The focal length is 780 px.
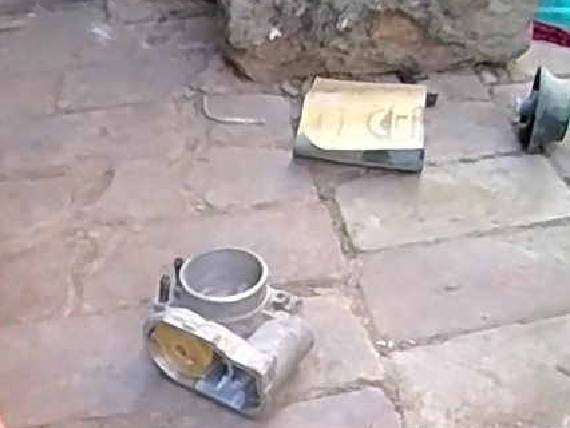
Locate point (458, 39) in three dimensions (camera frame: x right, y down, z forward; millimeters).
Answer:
(207, -208, 924)

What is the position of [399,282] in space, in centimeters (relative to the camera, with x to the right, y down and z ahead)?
(10.2, 6.1, 68.4)

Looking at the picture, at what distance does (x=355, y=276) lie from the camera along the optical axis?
698 millimetres

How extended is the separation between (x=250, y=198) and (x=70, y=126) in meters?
0.262

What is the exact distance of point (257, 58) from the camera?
3.058ft

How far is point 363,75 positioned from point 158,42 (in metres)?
0.311

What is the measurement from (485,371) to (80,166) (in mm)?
490

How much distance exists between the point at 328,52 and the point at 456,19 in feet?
0.509

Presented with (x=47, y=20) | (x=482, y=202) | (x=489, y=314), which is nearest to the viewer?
(x=489, y=314)

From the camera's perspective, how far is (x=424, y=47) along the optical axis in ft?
3.054

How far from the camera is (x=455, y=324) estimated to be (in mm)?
642

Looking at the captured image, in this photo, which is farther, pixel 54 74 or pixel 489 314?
pixel 54 74

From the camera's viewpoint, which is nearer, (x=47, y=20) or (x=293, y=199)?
(x=293, y=199)

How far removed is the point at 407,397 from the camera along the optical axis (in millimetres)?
582

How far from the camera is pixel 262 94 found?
3.137 ft

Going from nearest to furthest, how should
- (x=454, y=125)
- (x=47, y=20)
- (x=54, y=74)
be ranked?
(x=454, y=125), (x=54, y=74), (x=47, y=20)

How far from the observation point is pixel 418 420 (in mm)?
563

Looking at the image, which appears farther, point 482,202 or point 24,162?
point 24,162

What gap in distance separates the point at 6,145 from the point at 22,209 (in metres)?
0.133

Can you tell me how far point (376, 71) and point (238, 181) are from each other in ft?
0.824

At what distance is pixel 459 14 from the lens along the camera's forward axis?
902 mm

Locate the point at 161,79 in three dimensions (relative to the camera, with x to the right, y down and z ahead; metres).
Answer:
(-0.155, -0.170, 1.013)

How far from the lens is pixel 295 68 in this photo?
3.100 ft
